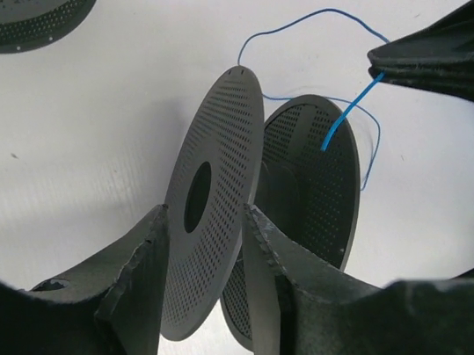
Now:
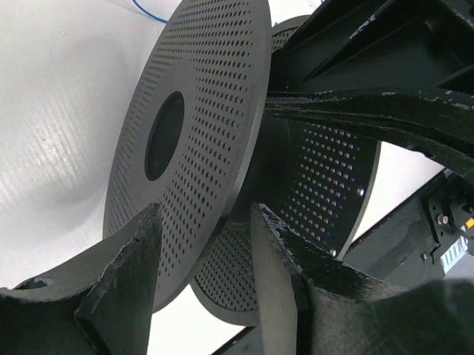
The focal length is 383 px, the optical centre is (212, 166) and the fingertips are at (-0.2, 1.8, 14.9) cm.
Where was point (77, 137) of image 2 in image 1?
[141, 173]
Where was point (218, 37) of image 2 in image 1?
[232, 121]
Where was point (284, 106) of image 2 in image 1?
[298, 167]
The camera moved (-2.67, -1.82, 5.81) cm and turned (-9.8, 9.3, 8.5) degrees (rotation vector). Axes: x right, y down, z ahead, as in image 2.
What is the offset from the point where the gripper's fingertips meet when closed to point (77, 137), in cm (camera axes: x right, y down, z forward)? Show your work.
Match in image 1: (141, 173)
Lens distortion: small
Without the rotation = (141, 173) rotated by (9.8, -9.3, -8.5) degrees = (70, 122)
Shift in y = 122 − 137 = -15 px
Pixels from centre = 122 − 166 = -44 px
Depth = (focal length × move down − pixels from centre × move ahead) / shift = (383 × (-1.82) − (-44) × 5.81) / (-15) = (-697.06 − (-255.64)) / (-15) = -441.42 / (-15) = 29.4 cm
Right of the camera = (x − centre x) × depth / focal length = (77 − 212) × 29.4 / 383 = -10.4 cm
Down from the camera = (y − centre y) × depth / focal length = (137 − 166) × 29.4 / 383 = -2.2 cm
Offset = (right, down, depth) − fingertips = (-10.4, -2.2, 29.4) − (-0.2, 1.8, 14.9) = (-10.2, -4.0, 14.5) cm
Between the fingers? no
